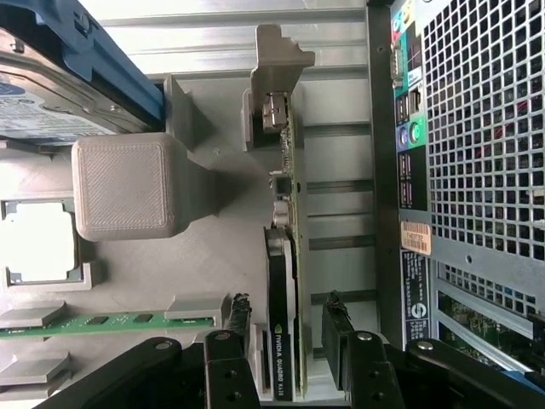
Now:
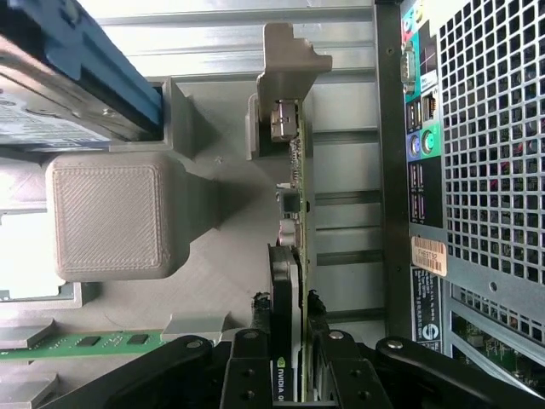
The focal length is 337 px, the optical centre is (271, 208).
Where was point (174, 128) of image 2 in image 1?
[175, 121]
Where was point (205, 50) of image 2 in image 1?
[206, 48]
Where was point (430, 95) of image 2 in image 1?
[416, 89]
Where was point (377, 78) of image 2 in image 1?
[369, 75]
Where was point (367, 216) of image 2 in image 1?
[359, 204]
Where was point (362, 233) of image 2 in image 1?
[354, 220]
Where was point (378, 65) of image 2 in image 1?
[370, 62]
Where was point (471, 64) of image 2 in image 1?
[450, 60]
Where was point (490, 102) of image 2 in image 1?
[465, 94]
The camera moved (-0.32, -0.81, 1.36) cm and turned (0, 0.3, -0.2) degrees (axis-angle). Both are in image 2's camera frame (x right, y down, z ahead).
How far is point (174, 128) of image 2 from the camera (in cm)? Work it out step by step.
In image 1: (175, 121)
Lens distortion: small
Without the rotation = (175, 121) rotated by (0, -0.3, 0.2) degrees = (173, 121)
Shift in y = 121 - 128 = -7 px, too small to triangulate
Depth ≈ 18.0 cm
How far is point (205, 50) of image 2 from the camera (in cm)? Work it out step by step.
In image 1: (206, 48)
Lens distortion: small
Without the rotation = (206, 48) rotated by (0, -0.3, 0.2) degrees = (205, 48)
Shift in y = 48 - 50 = -2 px, too small to triangulate
Depth ≈ 21.7 cm
